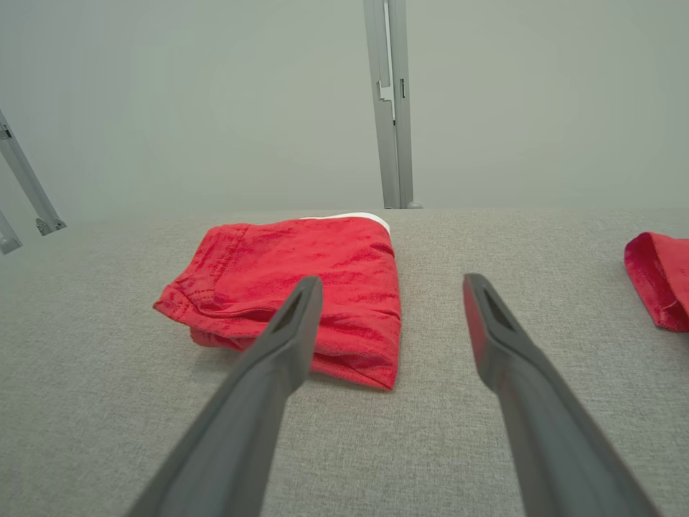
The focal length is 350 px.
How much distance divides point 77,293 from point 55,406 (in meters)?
0.163

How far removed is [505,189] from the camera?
75.1 cm

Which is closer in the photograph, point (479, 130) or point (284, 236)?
point (284, 236)

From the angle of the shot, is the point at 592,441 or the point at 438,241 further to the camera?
the point at 438,241

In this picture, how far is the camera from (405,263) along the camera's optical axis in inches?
13.77

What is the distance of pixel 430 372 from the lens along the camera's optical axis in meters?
0.235

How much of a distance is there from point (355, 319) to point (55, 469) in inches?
8.30

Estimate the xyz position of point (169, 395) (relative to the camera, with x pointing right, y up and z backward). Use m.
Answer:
(-0.123, -0.096, -0.259)

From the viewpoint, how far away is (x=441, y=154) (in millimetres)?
749

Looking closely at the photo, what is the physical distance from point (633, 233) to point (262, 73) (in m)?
0.726

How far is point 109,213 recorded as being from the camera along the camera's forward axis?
106.0cm

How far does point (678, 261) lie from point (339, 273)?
260mm

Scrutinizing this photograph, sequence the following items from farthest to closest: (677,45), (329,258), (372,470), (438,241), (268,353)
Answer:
(677,45), (438,241), (329,258), (372,470), (268,353)

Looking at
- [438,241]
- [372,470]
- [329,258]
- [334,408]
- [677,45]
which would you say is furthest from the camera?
[677,45]

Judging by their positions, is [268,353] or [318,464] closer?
[268,353]

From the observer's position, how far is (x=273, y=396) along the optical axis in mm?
75

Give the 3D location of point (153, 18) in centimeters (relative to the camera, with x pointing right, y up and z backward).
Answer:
(-39.6, 50.0, -75.1)

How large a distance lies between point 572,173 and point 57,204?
1383 millimetres

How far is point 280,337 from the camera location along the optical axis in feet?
0.283

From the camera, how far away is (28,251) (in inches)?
21.63

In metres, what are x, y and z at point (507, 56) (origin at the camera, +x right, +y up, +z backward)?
(0.303, 0.377, -0.624)

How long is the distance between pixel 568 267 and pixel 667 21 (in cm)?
58.1

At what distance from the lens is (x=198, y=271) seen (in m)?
0.277
